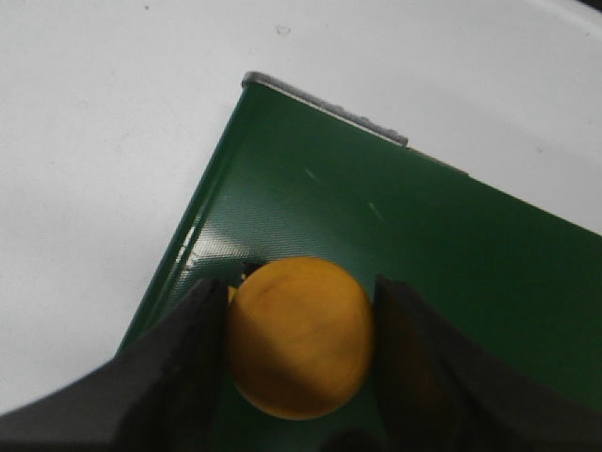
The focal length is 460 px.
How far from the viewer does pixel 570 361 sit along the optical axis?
20.7 cm

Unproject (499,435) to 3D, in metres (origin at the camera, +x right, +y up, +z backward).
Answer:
(0.027, -0.031, -0.063)

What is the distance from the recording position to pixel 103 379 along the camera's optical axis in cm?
7.2

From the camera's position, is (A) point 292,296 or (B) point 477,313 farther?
(B) point 477,313

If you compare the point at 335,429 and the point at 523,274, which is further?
the point at 523,274

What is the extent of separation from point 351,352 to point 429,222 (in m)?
0.111

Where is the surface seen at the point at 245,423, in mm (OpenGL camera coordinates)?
(-22, -87, -185)

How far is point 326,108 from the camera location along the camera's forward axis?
209mm

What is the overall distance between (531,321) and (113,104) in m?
0.246

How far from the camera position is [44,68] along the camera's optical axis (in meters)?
0.266

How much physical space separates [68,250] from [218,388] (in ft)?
0.589

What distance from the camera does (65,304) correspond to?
0.248m

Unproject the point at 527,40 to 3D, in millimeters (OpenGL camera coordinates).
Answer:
(151, 110, -311)

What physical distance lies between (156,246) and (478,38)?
243mm

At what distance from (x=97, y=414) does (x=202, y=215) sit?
13.8 centimetres

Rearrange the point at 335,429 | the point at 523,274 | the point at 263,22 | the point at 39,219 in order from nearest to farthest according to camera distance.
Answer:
the point at 335,429 → the point at 523,274 → the point at 39,219 → the point at 263,22

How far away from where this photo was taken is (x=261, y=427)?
0.185 meters

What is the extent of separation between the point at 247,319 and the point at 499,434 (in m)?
0.064

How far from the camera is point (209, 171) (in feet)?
0.674

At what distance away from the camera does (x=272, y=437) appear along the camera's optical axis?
0.185 metres

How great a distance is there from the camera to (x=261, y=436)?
0.606ft

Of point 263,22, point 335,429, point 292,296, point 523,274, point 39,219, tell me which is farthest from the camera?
point 263,22

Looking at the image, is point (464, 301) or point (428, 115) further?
point (428, 115)
